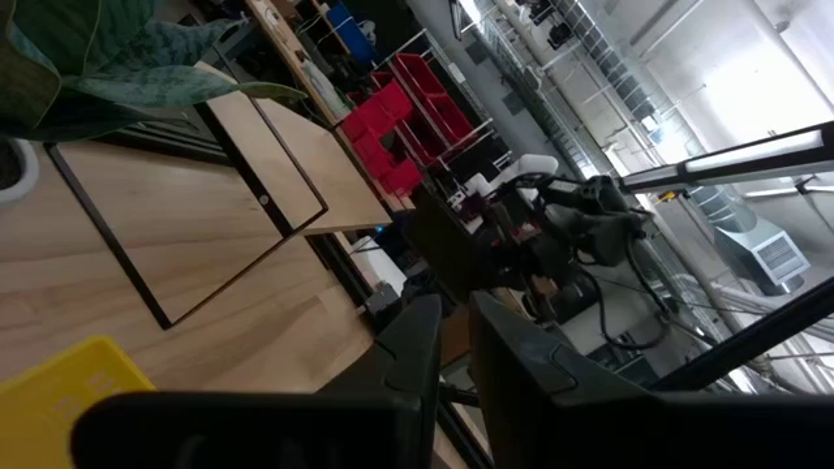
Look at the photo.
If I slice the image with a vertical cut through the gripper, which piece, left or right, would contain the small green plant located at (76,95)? left
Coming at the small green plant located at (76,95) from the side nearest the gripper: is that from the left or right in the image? right
